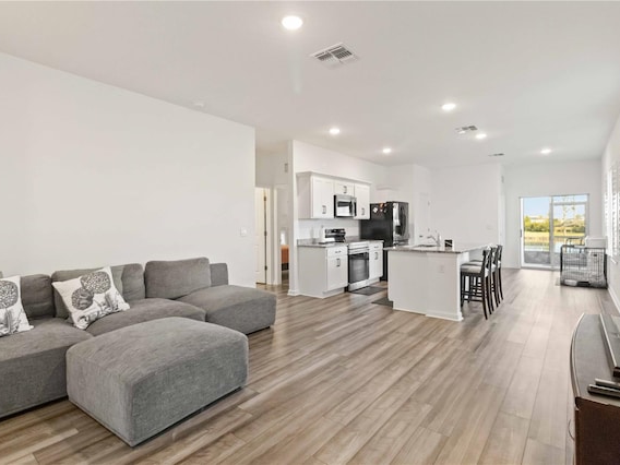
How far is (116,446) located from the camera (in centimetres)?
199

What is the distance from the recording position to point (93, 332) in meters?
2.80

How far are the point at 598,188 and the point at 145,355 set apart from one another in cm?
1060

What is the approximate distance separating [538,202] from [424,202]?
10.2 feet

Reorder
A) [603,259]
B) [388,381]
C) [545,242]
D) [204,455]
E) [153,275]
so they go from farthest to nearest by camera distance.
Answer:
[545,242] → [603,259] → [153,275] → [388,381] → [204,455]

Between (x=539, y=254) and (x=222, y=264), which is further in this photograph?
(x=539, y=254)

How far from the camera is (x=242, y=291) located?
13.3 ft

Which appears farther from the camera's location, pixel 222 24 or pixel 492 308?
pixel 492 308

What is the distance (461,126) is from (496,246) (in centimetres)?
200

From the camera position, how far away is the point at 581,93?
13.6 ft

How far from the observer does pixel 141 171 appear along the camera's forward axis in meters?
4.00

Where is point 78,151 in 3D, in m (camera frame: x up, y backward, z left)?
(0.84, -3.48, 2.40)

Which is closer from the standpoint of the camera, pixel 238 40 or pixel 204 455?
pixel 204 455

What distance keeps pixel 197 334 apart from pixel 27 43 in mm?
2854

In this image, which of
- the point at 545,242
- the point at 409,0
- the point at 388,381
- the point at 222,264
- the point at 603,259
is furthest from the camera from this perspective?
the point at 545,242

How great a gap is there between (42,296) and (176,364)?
1724 mm

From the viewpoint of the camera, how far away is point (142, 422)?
1997 millimetres

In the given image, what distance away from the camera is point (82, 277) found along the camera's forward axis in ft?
10.1

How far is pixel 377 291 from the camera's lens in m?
6.42

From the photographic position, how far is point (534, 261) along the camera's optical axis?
9558 mm

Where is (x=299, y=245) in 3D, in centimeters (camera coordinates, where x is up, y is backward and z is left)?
(-23, -628, 20)

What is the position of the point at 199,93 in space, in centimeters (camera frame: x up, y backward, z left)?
(162, -397, 130)

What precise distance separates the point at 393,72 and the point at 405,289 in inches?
117
